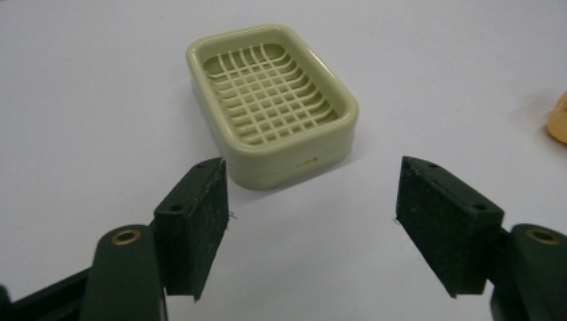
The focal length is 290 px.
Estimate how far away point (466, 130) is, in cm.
20.9
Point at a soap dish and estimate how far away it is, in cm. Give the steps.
Position in the image: (270, 100)
Edges: (210, 127), (333, 74)
Size in pixels = √((333 − 210)² + (127 − 74)²) = 134 px
Physical size ≈ 8.7 cm
Distance = focal length × physical size ÷ size in pixels = 290 × 8.7 ÷ 134 = 18.8 cm
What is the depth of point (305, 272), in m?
0.148
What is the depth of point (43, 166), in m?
0.184
